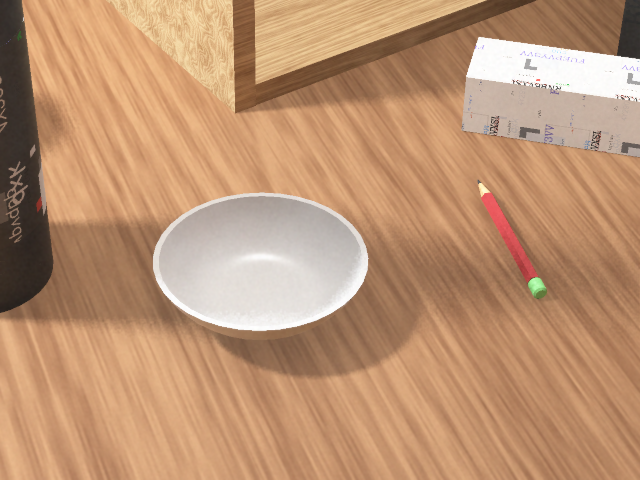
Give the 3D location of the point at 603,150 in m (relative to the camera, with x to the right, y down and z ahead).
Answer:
(0.164, -0.052, 0.902)

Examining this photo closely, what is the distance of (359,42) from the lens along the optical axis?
965 millimetres

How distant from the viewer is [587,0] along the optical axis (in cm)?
103.8

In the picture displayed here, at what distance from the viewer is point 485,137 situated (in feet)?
2.997

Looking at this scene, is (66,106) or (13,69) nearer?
(13,69)

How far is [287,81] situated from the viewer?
0.941m

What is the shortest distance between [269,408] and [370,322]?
7.9 centimetres

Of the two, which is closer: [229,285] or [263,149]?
[229,285]

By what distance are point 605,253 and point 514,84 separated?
0.391 ft

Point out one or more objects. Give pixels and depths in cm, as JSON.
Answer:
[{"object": "pencil", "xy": [512, 243], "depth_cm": 82.6}]

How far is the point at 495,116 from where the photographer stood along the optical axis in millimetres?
906

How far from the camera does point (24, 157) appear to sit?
74.9 centimetres

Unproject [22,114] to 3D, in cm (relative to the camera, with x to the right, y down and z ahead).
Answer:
(-14.1, -5.9, 73.6)

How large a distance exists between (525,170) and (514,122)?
3.3 centimetres

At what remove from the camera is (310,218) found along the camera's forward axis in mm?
816

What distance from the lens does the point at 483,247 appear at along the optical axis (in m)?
0.834

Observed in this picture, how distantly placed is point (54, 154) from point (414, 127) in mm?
211

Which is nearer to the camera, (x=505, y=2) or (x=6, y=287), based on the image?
(x=6, y=287)
